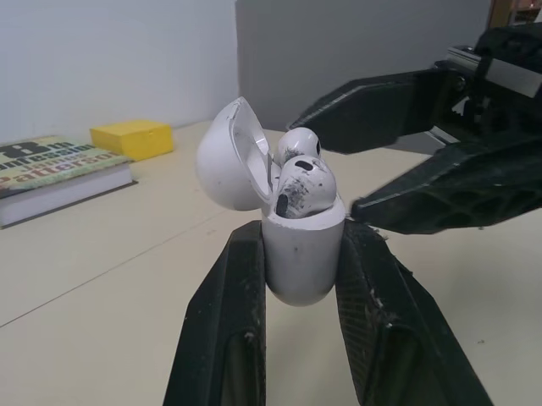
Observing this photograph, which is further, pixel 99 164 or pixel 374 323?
pixel 99 164

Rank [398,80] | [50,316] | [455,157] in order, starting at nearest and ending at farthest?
[455,157] → [398,80] → [50,316]

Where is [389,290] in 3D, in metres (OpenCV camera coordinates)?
(0.023, 0.017, 0.065)

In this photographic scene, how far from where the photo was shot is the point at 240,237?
0.254ft

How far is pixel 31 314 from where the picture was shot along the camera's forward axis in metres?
0.231

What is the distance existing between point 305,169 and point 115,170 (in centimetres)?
43.3

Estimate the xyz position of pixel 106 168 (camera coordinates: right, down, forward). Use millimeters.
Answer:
(-218, -47, 433)

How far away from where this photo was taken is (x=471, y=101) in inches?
5.50

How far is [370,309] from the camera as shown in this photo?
6.3 cm

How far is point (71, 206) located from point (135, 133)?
19.9 centimetres

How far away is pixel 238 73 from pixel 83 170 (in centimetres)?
65.4

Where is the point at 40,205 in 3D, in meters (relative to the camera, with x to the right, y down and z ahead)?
(-0.271, 0.002, 0.382)

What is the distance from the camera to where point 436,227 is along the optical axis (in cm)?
9.6

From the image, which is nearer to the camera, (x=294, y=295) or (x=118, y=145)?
(x=294, y=295)

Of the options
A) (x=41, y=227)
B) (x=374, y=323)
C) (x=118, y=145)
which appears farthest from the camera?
(x=118, y=145)

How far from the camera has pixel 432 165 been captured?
0.092 meters

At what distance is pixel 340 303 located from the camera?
0.262 feet

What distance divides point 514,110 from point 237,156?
11.0cm

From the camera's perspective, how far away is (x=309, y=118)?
120 millimetres

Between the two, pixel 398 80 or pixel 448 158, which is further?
pixel 398 80

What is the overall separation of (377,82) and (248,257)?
0.305 feet

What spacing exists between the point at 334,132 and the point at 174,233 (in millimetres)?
248

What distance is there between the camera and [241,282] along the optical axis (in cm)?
6.6
